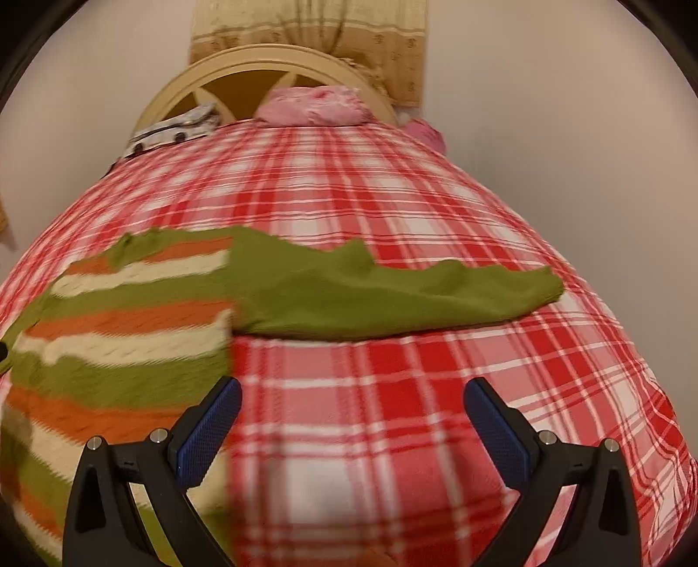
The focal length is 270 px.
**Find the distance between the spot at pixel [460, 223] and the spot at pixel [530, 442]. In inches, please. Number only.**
15.2

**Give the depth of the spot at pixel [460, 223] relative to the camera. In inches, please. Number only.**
15.5

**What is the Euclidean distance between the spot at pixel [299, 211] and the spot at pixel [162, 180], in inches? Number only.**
20.2

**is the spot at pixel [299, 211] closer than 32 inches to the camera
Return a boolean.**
true

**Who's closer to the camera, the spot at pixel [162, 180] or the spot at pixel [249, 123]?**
spot at pixel [162, 180]

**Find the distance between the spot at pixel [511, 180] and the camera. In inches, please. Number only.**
51.9

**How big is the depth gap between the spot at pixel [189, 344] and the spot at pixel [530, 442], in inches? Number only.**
4.9

